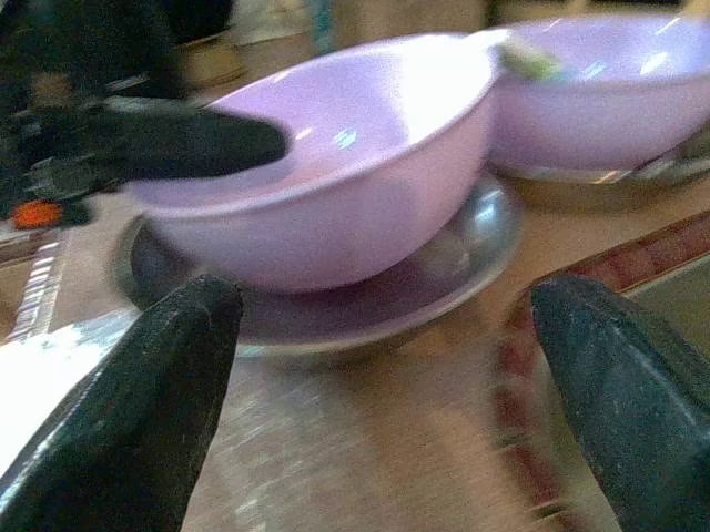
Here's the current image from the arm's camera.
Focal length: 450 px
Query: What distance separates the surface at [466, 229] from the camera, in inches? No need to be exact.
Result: 7in
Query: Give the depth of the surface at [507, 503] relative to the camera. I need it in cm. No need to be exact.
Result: 11cm
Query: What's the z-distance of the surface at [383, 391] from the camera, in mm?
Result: 143mm
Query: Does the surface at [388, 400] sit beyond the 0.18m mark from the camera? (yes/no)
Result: no
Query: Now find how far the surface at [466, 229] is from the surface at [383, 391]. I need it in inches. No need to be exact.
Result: 3in
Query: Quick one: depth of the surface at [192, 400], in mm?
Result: 69mm
